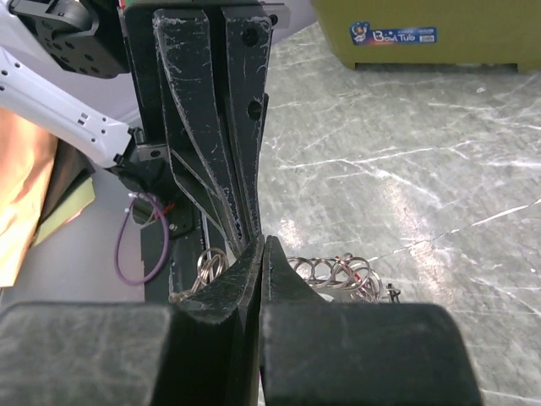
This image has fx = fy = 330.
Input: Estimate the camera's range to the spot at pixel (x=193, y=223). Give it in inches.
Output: 22.3 inches
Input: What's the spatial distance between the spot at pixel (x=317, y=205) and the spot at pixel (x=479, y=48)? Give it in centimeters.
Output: 30.1 centimeters
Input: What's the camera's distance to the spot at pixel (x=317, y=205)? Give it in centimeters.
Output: 49.2 centimeters
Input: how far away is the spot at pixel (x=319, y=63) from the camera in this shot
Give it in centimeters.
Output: 62.1 centimeters
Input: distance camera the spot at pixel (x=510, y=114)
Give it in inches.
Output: 17.1 inches
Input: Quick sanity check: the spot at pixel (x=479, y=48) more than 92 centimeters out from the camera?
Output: No
